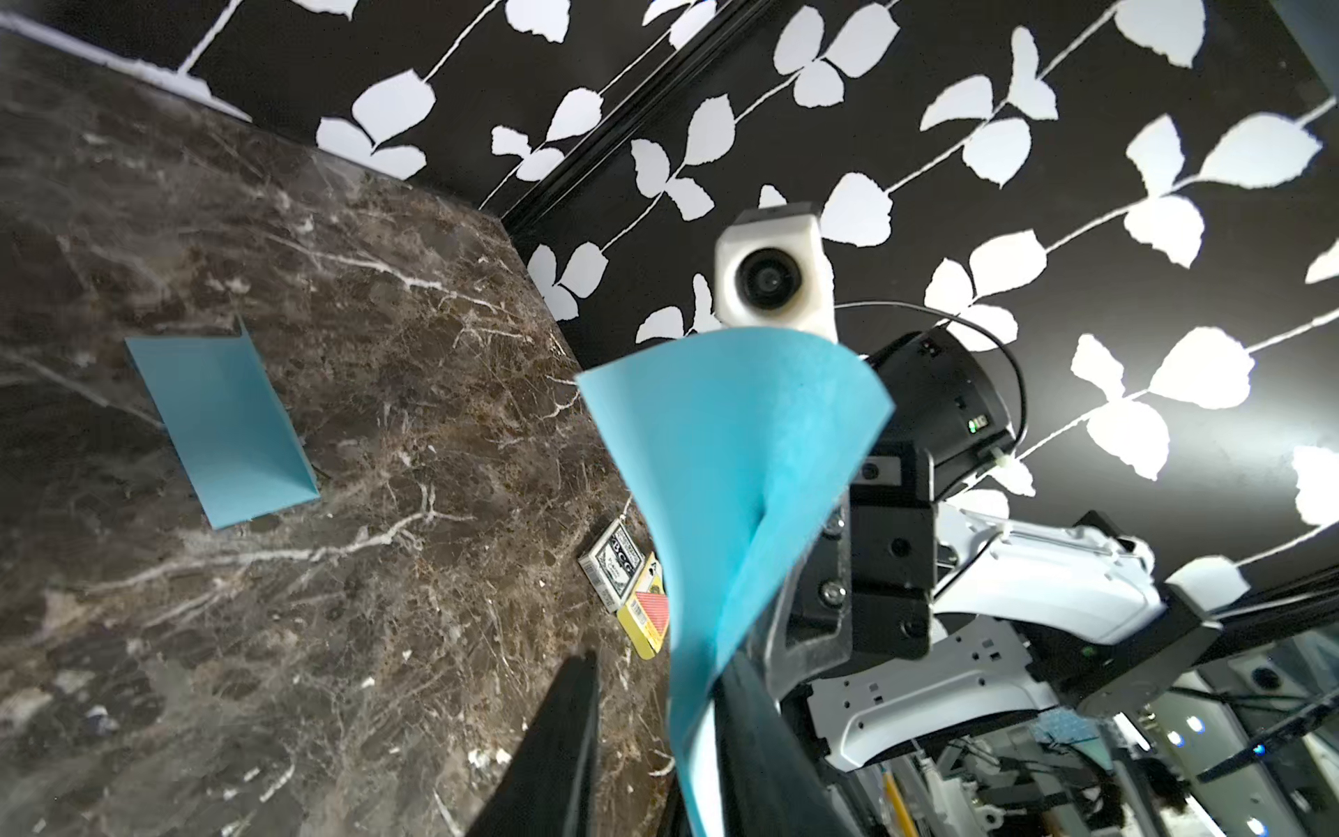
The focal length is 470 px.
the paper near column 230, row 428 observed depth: 29.4 centimeters
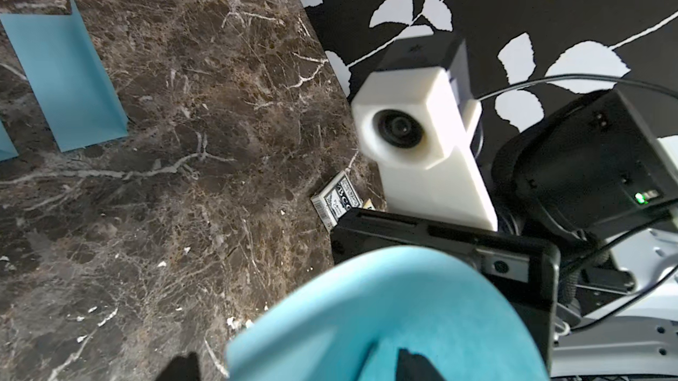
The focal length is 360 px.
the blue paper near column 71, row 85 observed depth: 32.2 centimeters
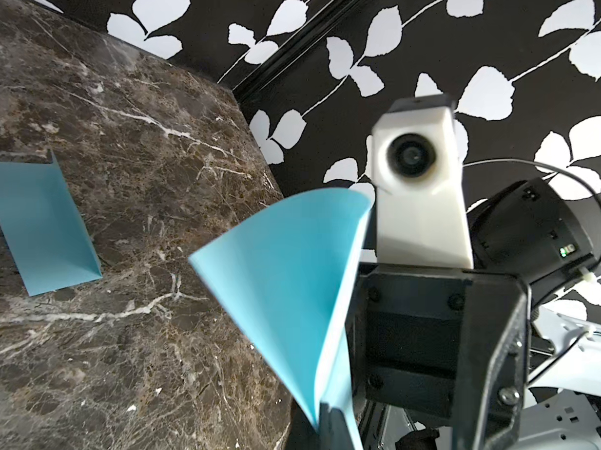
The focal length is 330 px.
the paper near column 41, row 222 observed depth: 29.6 centimeters
